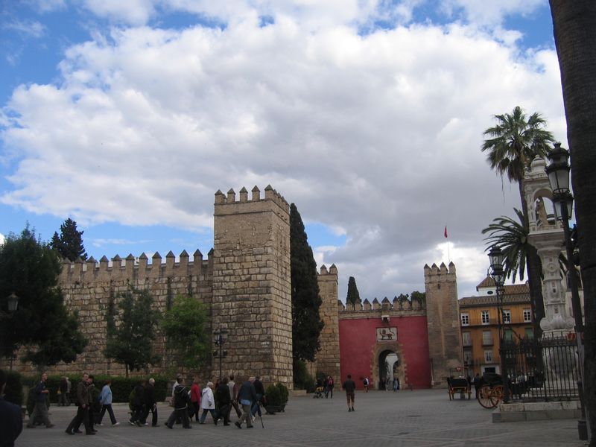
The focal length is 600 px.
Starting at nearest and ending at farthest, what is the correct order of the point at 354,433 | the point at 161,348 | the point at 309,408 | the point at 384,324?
the point at 354,433, the point at 309,408, the point at 161,348, the point at 384,324

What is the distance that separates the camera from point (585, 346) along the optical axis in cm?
521

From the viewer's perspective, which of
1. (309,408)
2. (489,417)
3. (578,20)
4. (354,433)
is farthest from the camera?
(309,408)

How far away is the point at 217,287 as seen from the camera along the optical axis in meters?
30.0

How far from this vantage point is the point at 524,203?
2453 centimetres

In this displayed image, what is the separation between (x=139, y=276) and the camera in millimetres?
33031

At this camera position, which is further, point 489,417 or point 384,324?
point 384,324

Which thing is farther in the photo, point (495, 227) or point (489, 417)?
point (495, 227)

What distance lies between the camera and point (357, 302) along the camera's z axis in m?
41.4

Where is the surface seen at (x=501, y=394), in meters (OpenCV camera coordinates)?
(5.57, 4.69, 16.36)

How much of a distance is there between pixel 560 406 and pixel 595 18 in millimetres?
9157

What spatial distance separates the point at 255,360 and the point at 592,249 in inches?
959

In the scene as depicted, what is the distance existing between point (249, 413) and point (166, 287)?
19.4 meters

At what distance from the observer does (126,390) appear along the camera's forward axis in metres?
25.2

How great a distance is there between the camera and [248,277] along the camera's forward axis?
2958cm

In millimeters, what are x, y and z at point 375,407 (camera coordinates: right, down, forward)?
(2641, 6316, 20438)

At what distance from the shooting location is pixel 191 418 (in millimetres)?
16406

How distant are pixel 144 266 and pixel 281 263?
7.91m

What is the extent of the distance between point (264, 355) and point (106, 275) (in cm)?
1114

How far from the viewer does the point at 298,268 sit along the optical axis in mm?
35812

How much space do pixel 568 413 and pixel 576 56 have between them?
9134 millimetres

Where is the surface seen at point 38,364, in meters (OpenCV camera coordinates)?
(-10.93, 5.94, 25.11)

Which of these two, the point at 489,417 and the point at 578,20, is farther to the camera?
the point at 489,417
